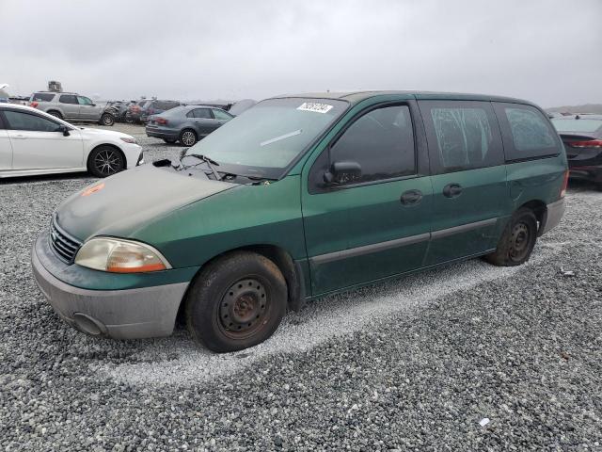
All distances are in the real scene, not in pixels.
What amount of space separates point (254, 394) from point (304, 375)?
34cm

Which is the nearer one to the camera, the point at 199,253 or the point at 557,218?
the point at 199,253

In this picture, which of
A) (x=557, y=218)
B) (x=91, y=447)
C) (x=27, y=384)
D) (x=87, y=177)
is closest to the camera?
(x=91, y=447)

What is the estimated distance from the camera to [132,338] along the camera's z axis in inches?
102

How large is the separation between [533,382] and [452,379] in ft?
1.59

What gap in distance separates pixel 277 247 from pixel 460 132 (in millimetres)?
1962

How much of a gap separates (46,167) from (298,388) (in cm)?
755

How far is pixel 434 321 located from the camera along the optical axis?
3.37 metres

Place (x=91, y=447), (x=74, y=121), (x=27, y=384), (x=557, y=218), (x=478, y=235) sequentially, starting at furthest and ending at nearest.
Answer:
(x=74, y=121), (x=557, y=218), (x=478, y=235), (x=27, y=384), (x=91, y=447)

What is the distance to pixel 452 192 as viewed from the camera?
11.8 feet

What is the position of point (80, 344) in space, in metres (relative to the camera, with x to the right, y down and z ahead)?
(-1.44, 0.77, 2.91)

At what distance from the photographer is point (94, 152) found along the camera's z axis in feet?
28.3

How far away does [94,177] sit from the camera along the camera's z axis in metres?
8.91

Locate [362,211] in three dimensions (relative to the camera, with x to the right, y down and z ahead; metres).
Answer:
(0.43, -0.10, 3.08)

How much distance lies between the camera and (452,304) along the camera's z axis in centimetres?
365

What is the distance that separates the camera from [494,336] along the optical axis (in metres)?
3.19

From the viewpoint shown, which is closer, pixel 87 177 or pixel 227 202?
pixel 227 202

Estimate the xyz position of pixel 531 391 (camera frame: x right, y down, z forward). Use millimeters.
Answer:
(1349, 965, 2600)

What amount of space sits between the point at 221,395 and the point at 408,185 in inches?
76.8

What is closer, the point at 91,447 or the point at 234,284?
the point at 91,447

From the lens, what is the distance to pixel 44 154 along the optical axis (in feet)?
26.5

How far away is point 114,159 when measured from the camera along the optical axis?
29.2ft

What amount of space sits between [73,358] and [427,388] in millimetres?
2156
